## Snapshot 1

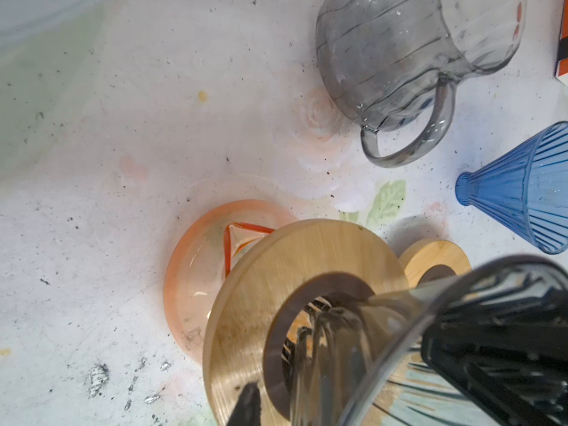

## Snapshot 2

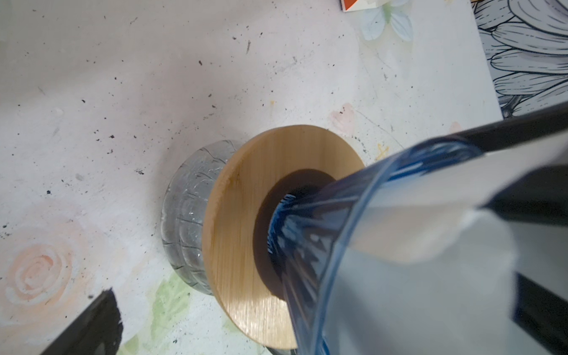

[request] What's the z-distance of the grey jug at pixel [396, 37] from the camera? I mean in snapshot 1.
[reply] The camera is 178 mm from the grey jug at pixel [396, 37].
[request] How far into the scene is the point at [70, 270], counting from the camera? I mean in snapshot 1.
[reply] About 176 mm.
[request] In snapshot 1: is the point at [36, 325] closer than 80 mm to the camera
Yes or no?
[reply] No.
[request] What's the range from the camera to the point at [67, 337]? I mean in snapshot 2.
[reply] Roughly 68 mm from the viewpoint.
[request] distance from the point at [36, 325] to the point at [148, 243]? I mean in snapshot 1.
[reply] Best guess: 68 mm.
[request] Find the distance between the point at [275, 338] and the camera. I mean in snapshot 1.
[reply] Its depth is about 119 mm.
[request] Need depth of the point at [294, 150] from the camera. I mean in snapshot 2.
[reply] 137 mm.
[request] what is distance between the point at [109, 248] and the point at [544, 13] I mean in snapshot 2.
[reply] ~608 mm
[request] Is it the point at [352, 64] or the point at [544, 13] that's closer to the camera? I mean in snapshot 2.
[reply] Closer: the point at [352, 64]
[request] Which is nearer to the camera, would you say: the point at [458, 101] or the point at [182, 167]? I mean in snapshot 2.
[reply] The point at [182, 167] is closer to the camera.
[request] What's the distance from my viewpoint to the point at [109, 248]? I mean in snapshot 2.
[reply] It's about 188 mm away.
